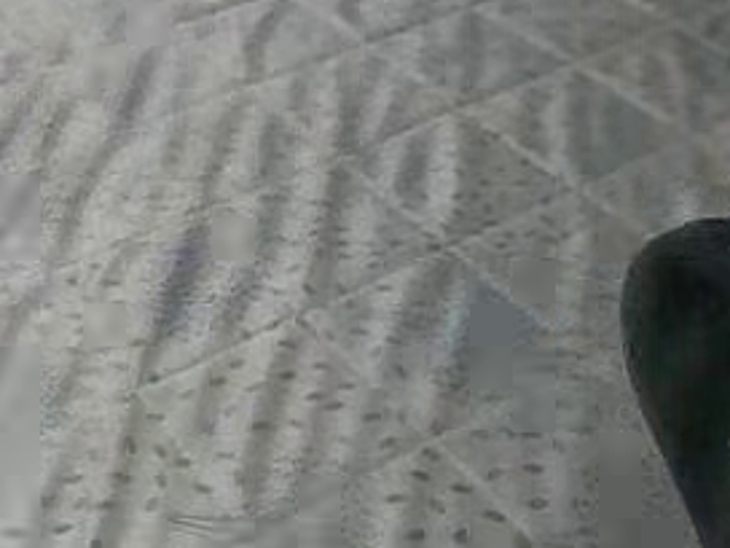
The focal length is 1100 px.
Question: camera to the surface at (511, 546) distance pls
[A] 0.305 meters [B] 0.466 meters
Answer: B

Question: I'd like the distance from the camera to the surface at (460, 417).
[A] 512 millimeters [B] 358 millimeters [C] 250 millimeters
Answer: A

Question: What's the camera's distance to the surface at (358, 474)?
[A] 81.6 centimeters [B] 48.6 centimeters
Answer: B

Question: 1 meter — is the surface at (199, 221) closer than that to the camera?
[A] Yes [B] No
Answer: A

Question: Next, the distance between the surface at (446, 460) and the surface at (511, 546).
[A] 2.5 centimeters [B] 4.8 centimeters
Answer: B

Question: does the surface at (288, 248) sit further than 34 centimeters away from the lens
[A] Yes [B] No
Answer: A

